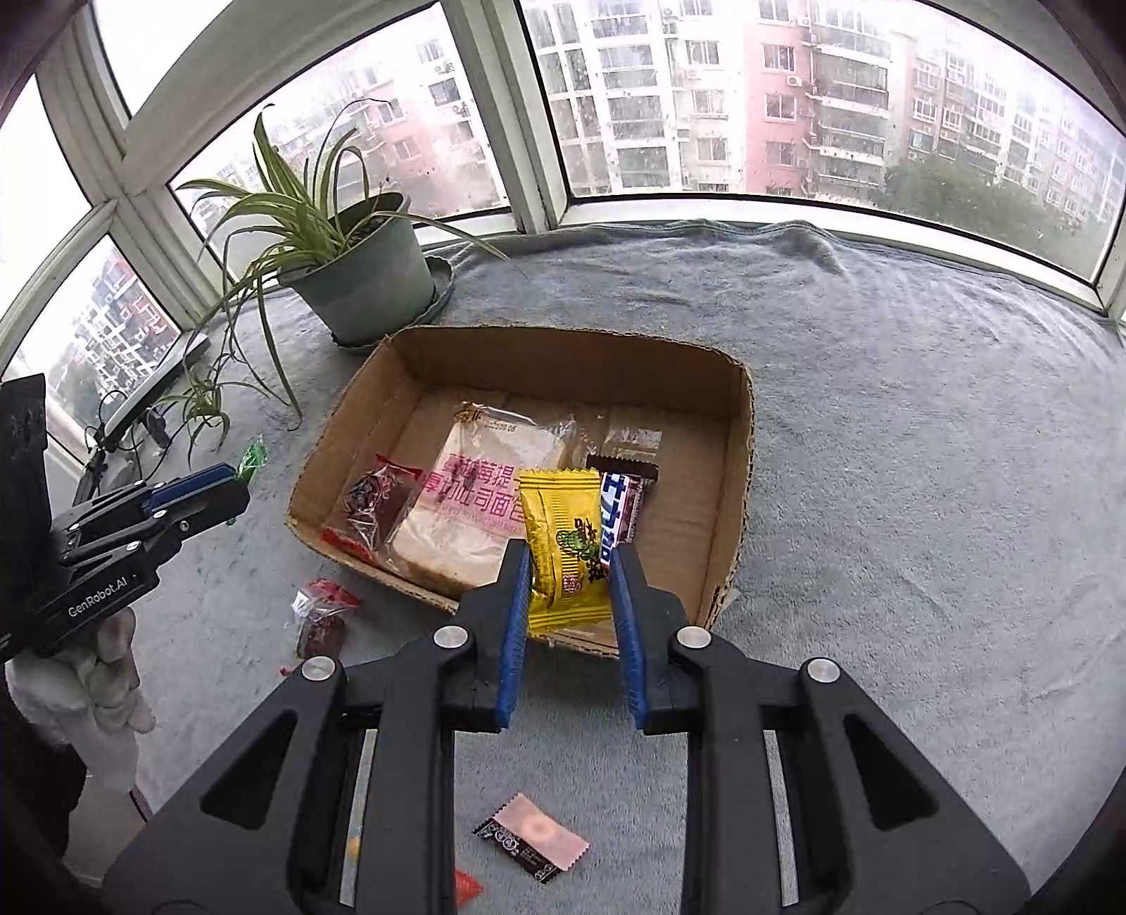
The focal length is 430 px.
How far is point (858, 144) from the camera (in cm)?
29.4
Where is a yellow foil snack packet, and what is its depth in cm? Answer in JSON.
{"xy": [567, 551], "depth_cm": 11.7}
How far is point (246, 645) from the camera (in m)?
0.254
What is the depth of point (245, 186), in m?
0.458
